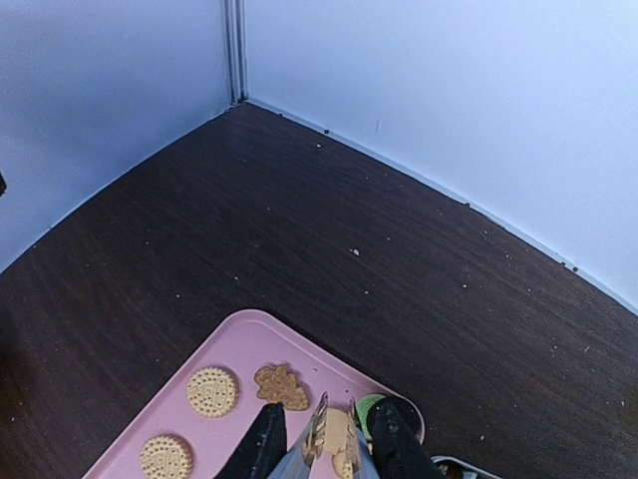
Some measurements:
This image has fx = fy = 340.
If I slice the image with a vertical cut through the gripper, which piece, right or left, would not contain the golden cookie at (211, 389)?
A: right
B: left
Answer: A
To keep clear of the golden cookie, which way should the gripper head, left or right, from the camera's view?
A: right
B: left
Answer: A
